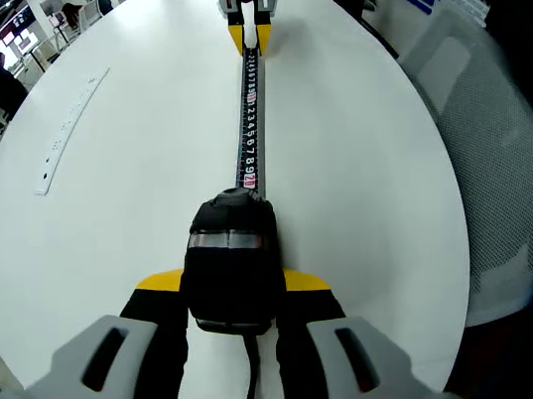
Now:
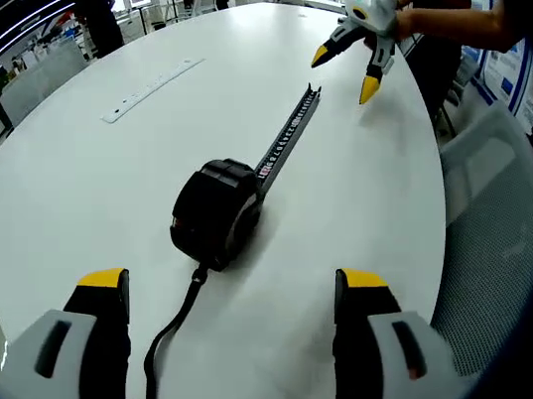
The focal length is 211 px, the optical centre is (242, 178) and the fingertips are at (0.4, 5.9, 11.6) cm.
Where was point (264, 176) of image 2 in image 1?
[253, 189]
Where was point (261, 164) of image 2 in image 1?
[240, 174]
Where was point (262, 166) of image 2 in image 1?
[242, 176]
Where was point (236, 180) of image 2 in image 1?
[251, 232]
